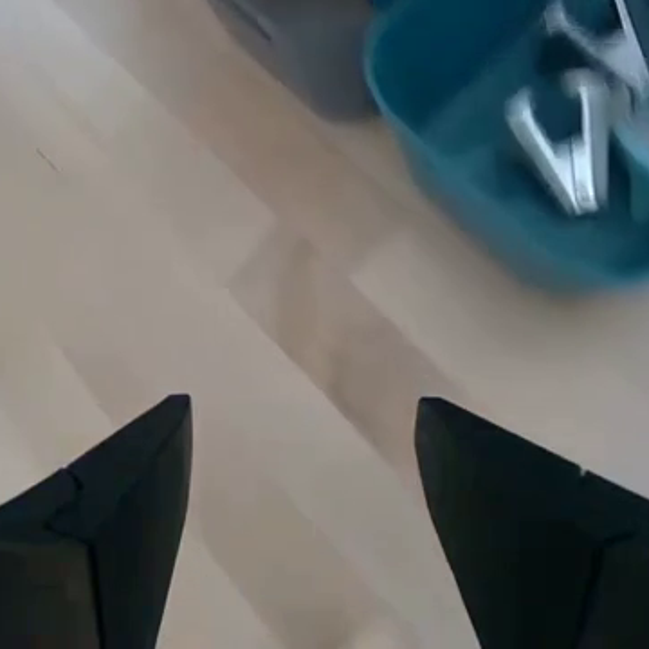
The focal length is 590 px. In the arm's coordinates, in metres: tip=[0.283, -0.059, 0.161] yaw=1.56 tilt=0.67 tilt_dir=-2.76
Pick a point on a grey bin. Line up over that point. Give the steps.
Grey bin: pixel (303, 35)
Going straight down, the gripper lands at: (387, 451)
Error right in the picture ≈ -0.021 m
Error up in the picture ≈ 0.175 m
Picture right, in the arm's axes = (cos(yaw), sin(yaw)) = (cos(1.56), sin(1.56)) = (0.011, 1.000)
Picture up, in the arm's axes = (-sin(yaw), cos(yaw)) = (-1.000, 0.011)
Move = error right × picture right + error up × picture up = -0.021 × (0.011, 1.000) + 0.175 × (-1.000, 0.011) = (-0.175, -0.019) m
Target = tip + move = (0.283, -0.059) + (-0.175, -0.019) = (0.108, -0.078) m
Distance to move = √((-0.175)² + (-0.019)²) = 0.176 m
Lined up already (within 0.02 m)? 0.176 ≥ 0.02, so no
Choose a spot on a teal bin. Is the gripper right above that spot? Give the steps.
Teal bin: pixel (451, 47)
Going straight down, the gripper lands at: (387, 451)
Error right in the picture ≈ 0.041 m
Error up in the picture ≈ 0.176 m
Picture right, in the arm's axes = (cos(yaw), sin(yaw)) = (cos(1.56), sin(1.56)) = (0.011, 1.000)
Picture up, in the arm's axes = (-sin(yaw), cos(yaw)) = (-1.000, 0.011)
Move = error right × picture right + error up × picture up = 0.041 × (0.011, 1.000) + 0.176 × (-1.000, 0.011) = (-0.176, 0.043) m
Target = tip + move = (0.283, -0.059) + (-0.176, 0.043) = (0.107, -0.016) m
Distance to move = √((-0.176)² + 0.043²) = 0.181 m
Lined up (within 0.02 m)? 0.181 ≥ 0.02, so no
